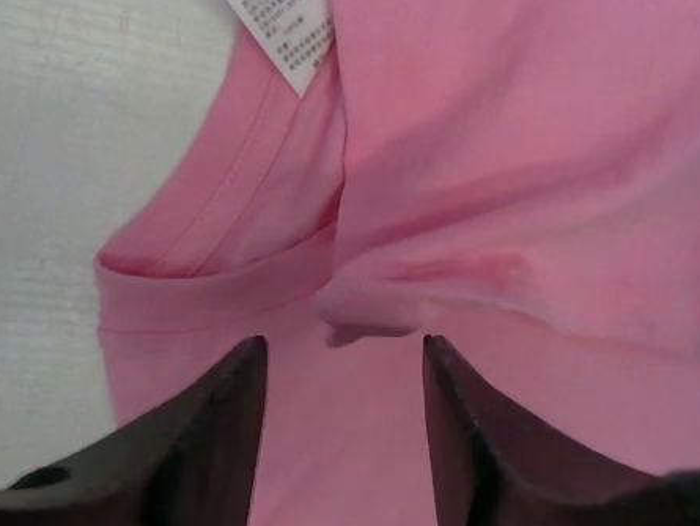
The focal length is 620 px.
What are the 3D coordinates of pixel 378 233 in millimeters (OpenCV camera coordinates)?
(9, -10, 201)

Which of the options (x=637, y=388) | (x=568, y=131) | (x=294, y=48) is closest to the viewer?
(x=294, y=48)

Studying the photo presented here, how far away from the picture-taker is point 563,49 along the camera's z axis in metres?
0.20

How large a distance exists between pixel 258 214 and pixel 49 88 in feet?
0.23

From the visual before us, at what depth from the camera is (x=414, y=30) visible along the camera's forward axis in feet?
0.62

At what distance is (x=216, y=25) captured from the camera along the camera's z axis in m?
0.18

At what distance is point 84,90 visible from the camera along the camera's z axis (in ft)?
0.60

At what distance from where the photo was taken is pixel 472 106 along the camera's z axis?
0.20 m

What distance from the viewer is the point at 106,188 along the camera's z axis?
0.617 ft

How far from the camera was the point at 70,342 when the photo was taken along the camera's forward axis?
0.20 meters

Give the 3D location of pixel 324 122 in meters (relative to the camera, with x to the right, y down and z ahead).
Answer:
(-0.008, -0.044, 0.191)

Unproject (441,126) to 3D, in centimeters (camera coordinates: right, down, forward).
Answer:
(3.0, -4.5, 19.8)

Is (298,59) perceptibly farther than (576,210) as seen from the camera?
No

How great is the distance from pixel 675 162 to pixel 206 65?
169 mm

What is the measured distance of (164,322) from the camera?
19.5cm

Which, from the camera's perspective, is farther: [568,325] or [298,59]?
[568,325]

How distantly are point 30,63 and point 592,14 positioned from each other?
0.18m

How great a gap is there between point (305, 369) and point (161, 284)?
88 millimetres

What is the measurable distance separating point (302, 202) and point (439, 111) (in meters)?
0.05

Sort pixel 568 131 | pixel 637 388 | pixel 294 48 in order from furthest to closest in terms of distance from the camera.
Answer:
pixel 637 388
pixel 568 131
pixel 294 48

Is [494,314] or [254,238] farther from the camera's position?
[494,314]

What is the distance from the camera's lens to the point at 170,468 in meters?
0.07

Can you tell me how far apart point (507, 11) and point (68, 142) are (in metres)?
0.14
